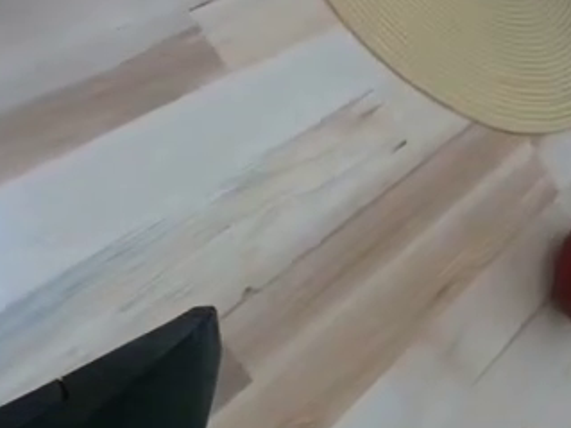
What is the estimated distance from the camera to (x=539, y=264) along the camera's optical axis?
373 mm

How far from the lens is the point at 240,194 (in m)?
0.296

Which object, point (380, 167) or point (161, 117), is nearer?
point (161, 117)

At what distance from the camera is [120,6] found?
29.6 centimetres

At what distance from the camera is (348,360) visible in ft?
0.972

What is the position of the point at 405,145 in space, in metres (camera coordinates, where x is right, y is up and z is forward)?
(0.074, 0.041, 0.349)

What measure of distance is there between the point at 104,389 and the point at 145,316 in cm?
19.2

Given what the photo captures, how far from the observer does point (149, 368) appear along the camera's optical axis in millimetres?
82

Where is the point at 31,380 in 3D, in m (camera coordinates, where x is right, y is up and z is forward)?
(-0.099, -0.066, 0.238)

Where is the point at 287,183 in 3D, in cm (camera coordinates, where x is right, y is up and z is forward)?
(0.2, 1.6, 30.8)

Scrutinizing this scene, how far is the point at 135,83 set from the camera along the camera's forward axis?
0.289 metres

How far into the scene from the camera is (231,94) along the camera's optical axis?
0.309m

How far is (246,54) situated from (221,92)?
29mm

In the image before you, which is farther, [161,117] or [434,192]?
[434,192]

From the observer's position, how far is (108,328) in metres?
0.255

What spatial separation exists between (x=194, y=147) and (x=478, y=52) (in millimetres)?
224

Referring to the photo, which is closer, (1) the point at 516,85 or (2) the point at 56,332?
(2) the point at 56,332

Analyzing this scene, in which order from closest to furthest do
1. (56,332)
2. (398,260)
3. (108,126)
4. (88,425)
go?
1. (88,425)
2. (56,332)
3. (108,126)
4. (398,260)

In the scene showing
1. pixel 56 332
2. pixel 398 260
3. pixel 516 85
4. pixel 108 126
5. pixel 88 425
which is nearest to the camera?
pixel 88 425

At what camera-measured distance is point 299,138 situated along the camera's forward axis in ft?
1.046

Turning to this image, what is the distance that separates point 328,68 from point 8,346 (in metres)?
0.216

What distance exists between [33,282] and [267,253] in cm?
10.4

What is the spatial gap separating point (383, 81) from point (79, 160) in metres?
0.184
